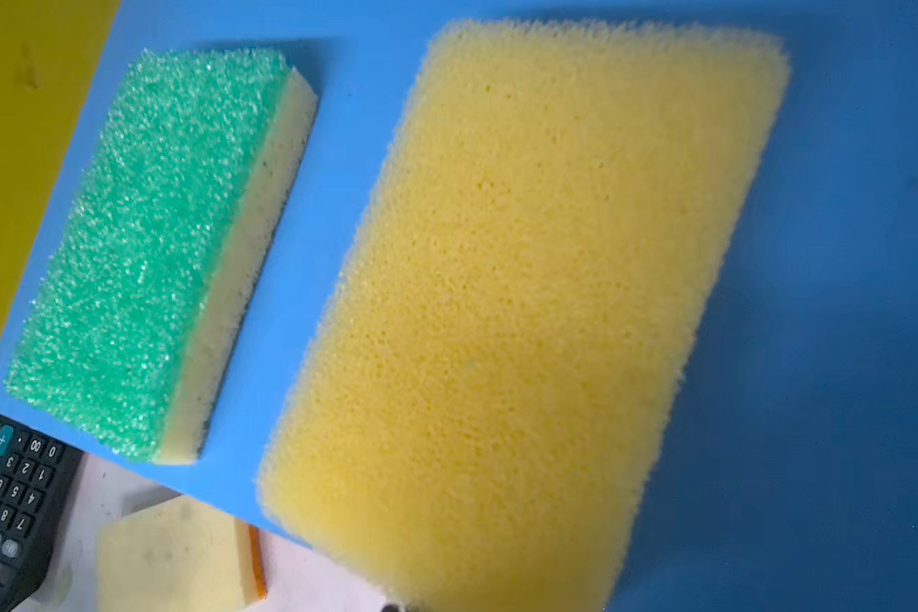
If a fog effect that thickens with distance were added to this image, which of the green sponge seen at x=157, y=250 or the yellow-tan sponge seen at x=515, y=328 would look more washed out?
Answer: The green sponge
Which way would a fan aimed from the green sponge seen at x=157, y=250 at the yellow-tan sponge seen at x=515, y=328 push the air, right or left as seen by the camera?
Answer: Right
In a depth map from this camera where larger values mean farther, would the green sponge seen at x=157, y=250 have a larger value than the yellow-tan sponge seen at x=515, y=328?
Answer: Yes
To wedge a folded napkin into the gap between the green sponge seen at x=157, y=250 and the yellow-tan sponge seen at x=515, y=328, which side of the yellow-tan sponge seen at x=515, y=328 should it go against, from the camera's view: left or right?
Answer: Left
